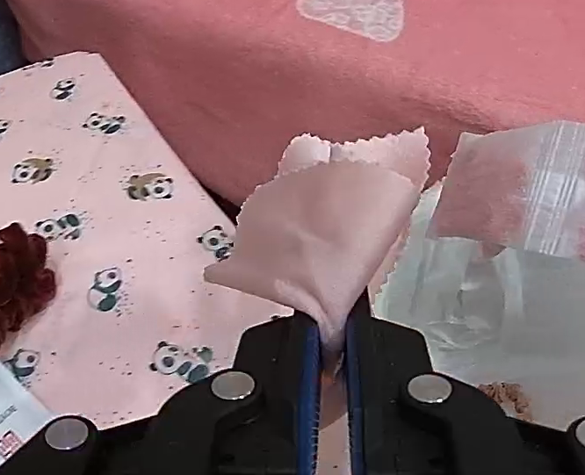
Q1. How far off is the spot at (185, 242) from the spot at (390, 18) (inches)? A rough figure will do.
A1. About 12in.

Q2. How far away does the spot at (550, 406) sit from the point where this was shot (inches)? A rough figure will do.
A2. About 18in.

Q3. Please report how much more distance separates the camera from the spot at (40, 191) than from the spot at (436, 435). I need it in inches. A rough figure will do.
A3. About 12in.

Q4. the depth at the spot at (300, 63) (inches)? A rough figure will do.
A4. About 18in.

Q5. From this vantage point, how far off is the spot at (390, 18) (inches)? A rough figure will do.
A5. About 19in.

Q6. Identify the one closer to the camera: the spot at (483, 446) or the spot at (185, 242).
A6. The spot at (483, 446).

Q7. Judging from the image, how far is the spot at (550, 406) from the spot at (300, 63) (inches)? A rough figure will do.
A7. About 16in.

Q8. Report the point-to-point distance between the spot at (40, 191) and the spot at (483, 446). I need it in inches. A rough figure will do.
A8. About 15in.

